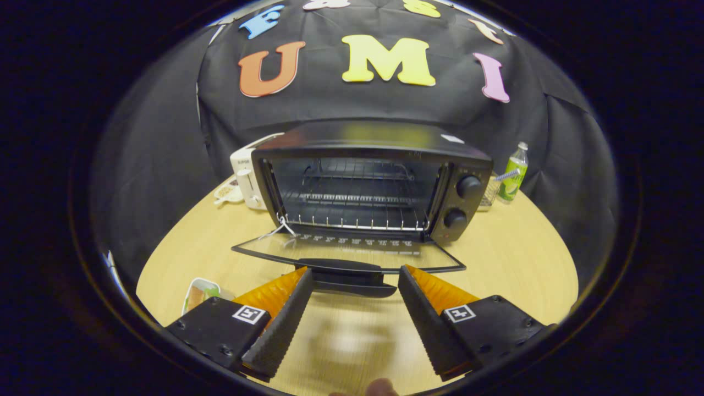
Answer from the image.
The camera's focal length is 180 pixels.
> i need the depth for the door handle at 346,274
5.8 in.
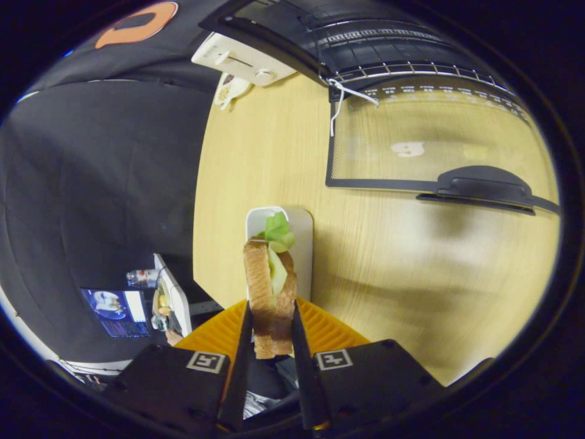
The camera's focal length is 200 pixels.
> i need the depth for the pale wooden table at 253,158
12.1 in.
